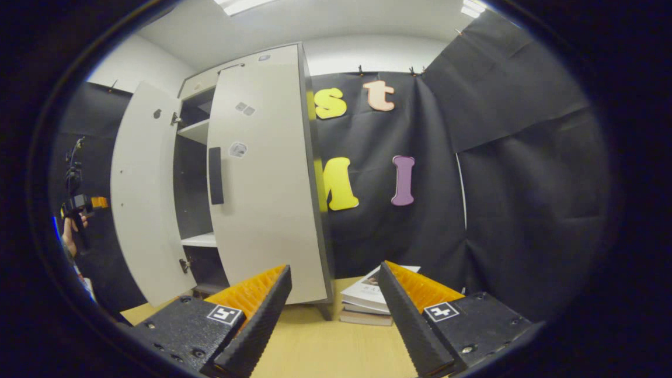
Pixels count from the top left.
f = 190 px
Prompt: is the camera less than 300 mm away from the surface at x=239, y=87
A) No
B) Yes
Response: A) No

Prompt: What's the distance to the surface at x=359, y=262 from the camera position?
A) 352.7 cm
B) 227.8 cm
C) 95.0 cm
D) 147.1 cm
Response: C) 95.0 cm

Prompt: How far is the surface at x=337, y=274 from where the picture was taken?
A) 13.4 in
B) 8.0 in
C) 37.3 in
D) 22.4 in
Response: C) 37.3 in

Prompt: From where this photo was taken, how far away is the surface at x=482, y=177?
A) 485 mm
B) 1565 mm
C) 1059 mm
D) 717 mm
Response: D) 717 mm

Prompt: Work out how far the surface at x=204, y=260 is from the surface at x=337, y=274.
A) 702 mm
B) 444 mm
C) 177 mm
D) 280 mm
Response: A) 702 mm

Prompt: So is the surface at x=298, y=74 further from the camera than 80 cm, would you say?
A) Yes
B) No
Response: B) No

